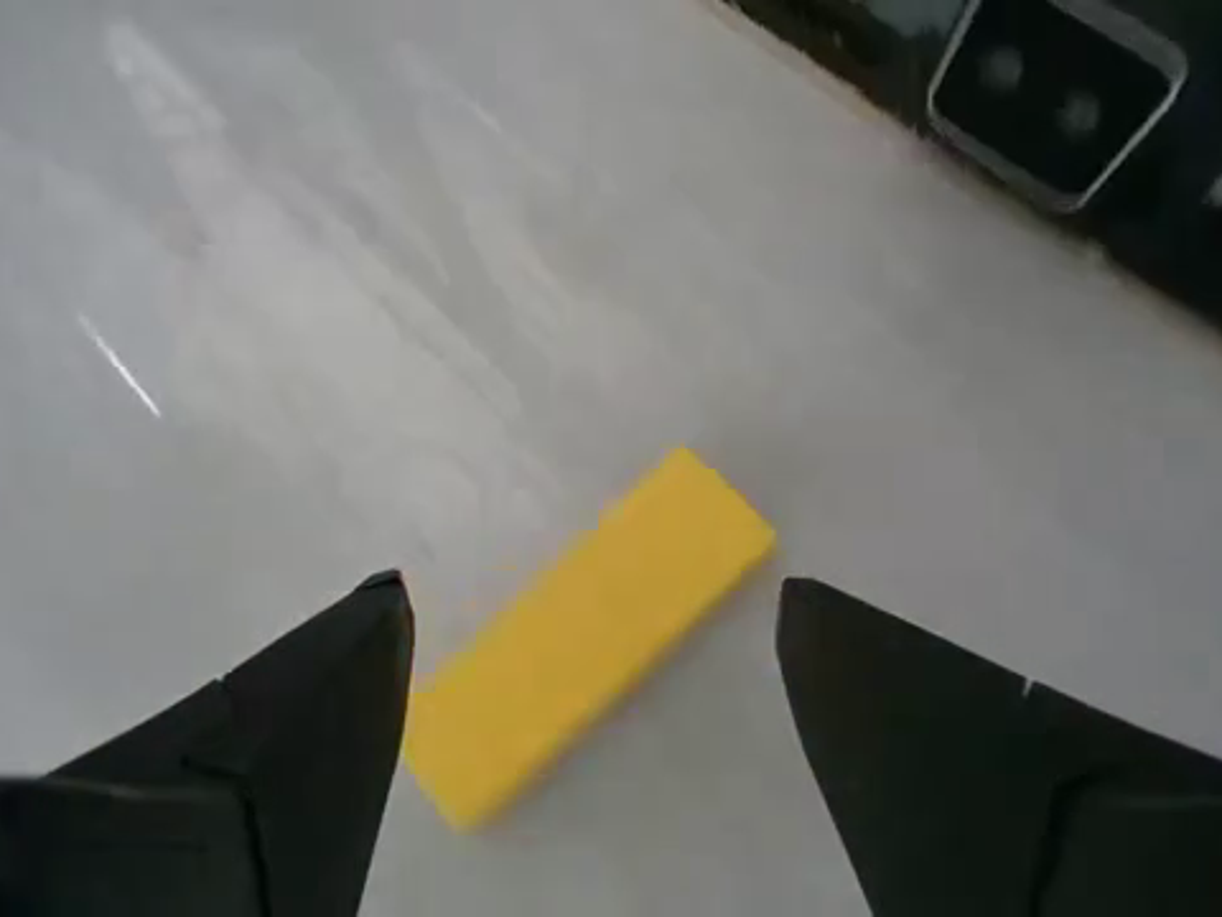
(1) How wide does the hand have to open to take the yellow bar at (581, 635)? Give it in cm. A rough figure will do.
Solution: 3 centimetres.
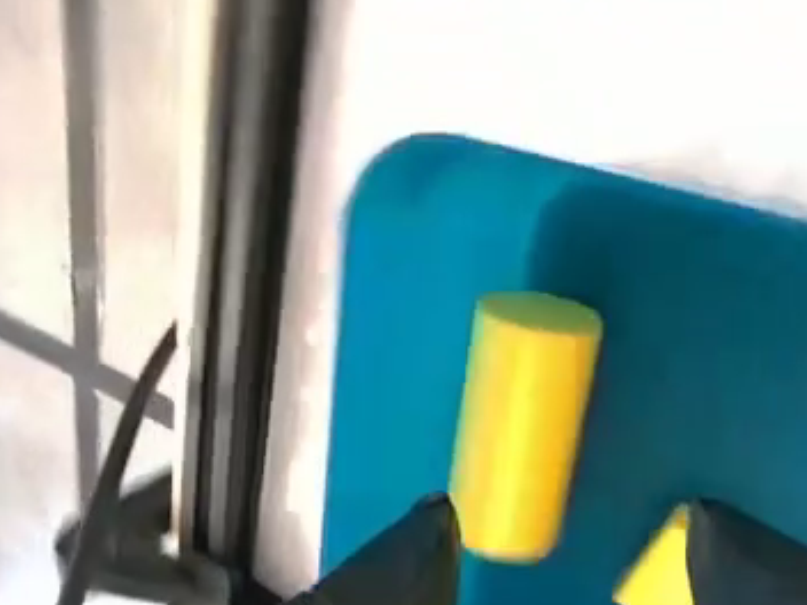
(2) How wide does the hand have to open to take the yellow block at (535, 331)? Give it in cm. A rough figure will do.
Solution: 3 centimetres.
